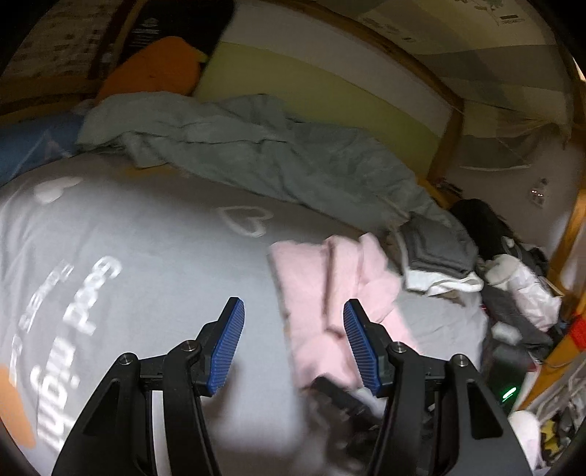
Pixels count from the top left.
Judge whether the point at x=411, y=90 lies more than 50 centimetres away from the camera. Yep.
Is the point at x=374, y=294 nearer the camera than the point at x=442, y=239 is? Yep.
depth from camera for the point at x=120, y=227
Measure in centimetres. 25.0 centimetres.
